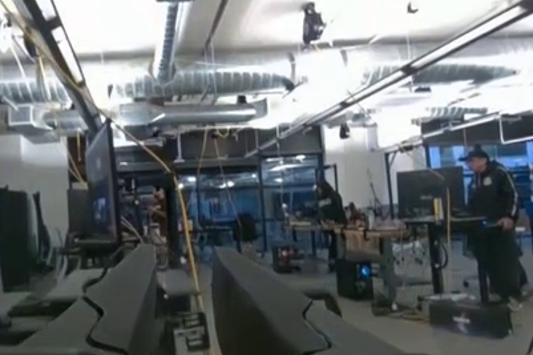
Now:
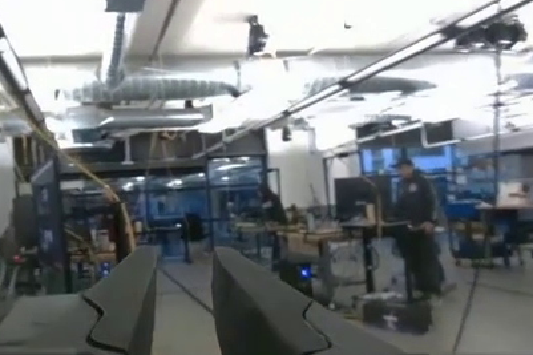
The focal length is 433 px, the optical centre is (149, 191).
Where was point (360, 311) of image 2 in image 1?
[427, 313]
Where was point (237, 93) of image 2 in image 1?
[291, 86]
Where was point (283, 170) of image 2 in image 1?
[341, 168]
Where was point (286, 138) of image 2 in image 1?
[344, 136]
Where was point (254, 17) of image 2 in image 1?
[310, 5]
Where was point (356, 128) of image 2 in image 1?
[422, 124]
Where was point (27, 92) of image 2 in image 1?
[82, 84]
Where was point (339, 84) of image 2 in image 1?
[402, 70]
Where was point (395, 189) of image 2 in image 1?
[467, 185]
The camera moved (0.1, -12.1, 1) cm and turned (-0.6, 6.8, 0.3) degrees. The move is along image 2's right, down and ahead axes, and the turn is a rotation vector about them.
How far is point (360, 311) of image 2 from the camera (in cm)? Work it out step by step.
In image 1: (427, 313)
Lens distortion: small
With the camera's turn undone = (427, 313) rotated by (0.6, -6.8, -0.3) degrees = (359, 299)
Parallax in y = 299 - 311 = -12 px
Pixels from centre = 299 - 191 = 108 px
Depth = (focal length · move down - pixels from centre · move ahead) / parallax = (433 · (-12.1) - 108 · 1) / (-12) = (-5239.3 - 108) / (-12) = -5347.3 / (-12) = 445.6 cm
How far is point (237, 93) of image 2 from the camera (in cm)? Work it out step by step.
In image 1: (291, 86)
Lens distortion: small
With the camera's turn undone = (291, 86) rotated by (0.6, -6.8, -0.3) degrees = (236, 84)
Parallax in y = 84 - 93 = -9 px, too small to triangulate
Estimated depth ≈ 519.2 cm
